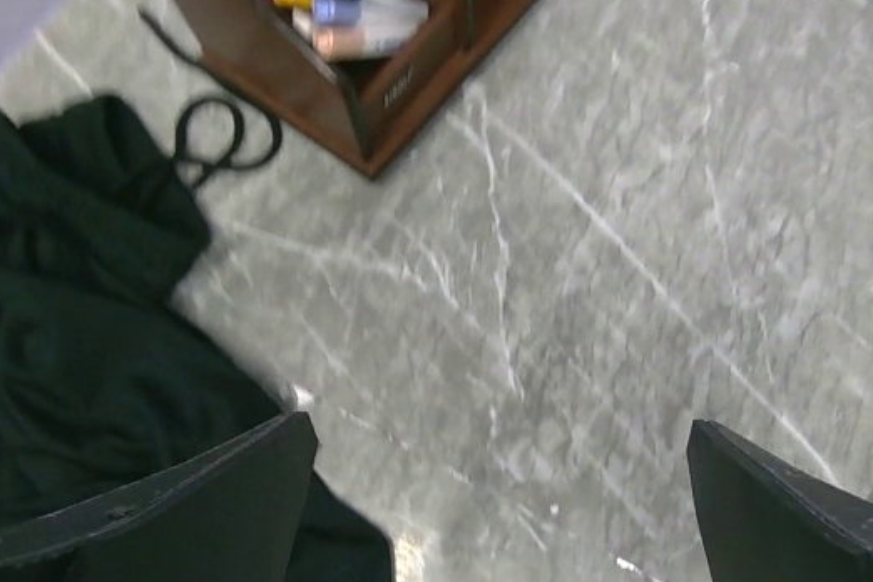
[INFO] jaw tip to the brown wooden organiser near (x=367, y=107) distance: 0.28 meters.
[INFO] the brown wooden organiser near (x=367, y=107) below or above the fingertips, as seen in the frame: Above.
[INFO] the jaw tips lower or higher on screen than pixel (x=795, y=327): Lower.
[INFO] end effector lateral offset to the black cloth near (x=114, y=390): Left: 0.21 meters.
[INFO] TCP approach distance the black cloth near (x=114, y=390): 0.12 meters.
